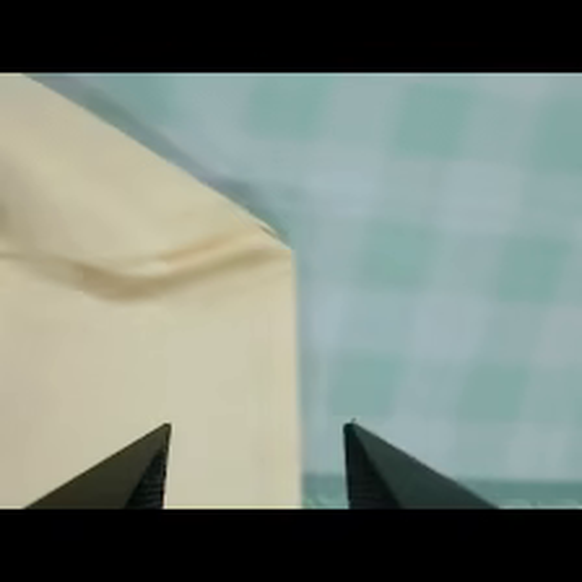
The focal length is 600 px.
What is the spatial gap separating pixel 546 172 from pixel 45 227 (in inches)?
10.99

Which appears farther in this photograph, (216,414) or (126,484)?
(216,414)

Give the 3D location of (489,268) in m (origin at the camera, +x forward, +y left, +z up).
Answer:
(0.349, -0.139, 0.032)

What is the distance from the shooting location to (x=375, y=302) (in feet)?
1.13

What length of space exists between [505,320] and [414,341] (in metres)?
0.06

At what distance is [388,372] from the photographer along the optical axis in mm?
355

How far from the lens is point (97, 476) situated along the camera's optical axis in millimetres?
147

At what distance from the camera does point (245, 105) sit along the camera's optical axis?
31.2cm

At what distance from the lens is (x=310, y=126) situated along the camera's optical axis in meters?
0.32

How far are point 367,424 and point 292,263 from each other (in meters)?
0.11

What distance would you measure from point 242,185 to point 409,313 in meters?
0.12

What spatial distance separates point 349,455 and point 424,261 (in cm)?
18.8

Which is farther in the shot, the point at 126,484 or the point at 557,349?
the point at 557,349

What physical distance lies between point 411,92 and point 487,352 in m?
0.16

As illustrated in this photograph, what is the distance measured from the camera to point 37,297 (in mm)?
318

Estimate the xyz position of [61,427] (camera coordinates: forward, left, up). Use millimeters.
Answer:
(334, 107, -58)

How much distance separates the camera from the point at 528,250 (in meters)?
0.35

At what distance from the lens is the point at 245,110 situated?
31.3 cm

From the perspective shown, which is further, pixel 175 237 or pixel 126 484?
pixel 175 237

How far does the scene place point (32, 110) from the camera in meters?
0.30

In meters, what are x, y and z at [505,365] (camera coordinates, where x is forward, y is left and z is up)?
(0.364, -0.154, -0.025)
